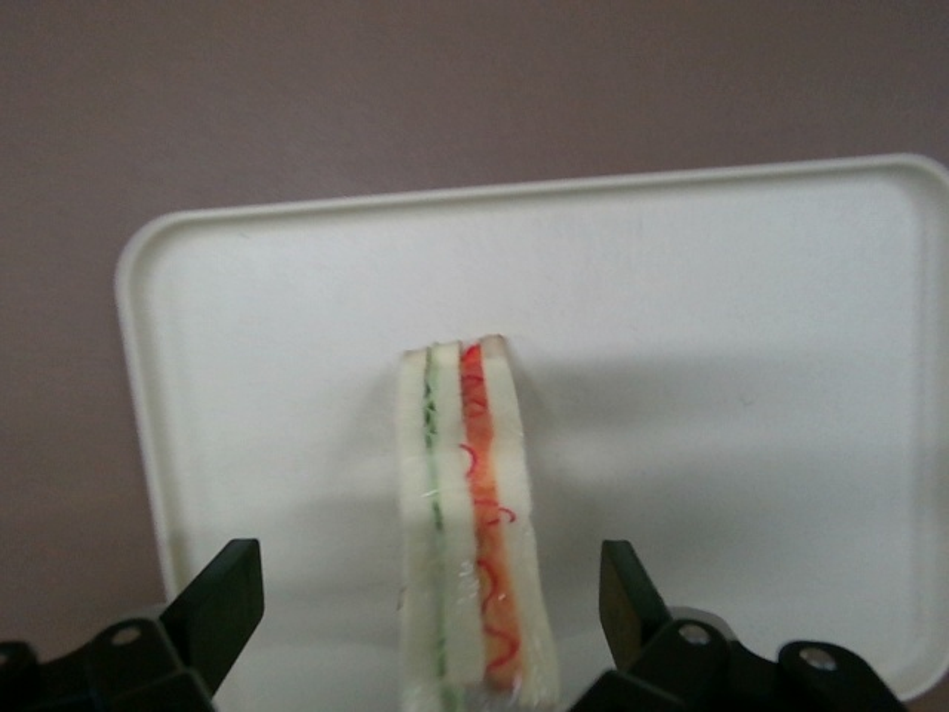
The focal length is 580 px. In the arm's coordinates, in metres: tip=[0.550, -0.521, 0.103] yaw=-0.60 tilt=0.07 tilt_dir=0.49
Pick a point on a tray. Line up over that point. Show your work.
Tray: pixel (730, 337)
Going straight down, the gripper lands at: (439, 499)
Offset right in the image: about 0.132 m
Offset up in the image: about 0.052 m
Image right, in the arm's axes = (cos(yaw), sin(yaw)) = (cos(-0.60), sin(-0.60)) = (0.825, -0.565)
Image up, in the arm's axes = (-sin(yaw), cos(yaw)) = (0.565, 0.825)
Move = offset right * image right + offset up * image up = 0.132 * (0.825, -0.565) + 0.052 * (0.565, 0.825) = (0.138, -0.032) m
New position = tip + move = (0.550, -0.521) + (0.138, -0.032) = (0.688, -0.553) m
Length of the move = sqrt(0.138^2 + (-0.032)^2) = 0.142 m
Lined up before moving (within 0.02 m)? 0.142 >= 0.02, so no
